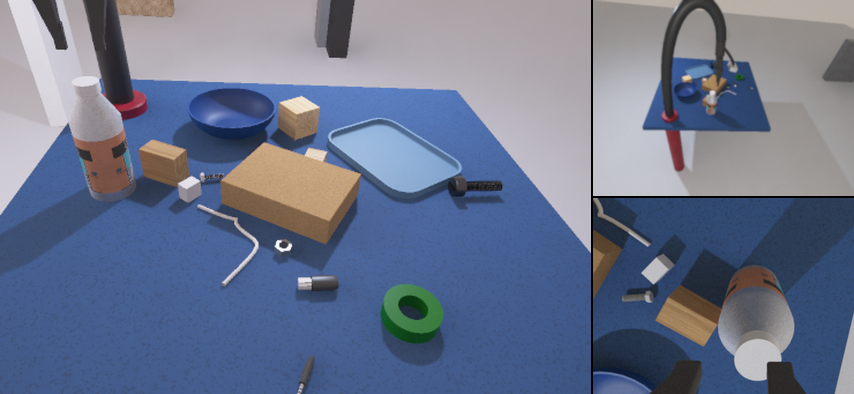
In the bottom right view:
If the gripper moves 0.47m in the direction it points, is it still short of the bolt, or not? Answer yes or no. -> No
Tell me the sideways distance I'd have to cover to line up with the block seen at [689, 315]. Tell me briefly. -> Probably 0.06m to the left.
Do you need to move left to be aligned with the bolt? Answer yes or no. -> Yes
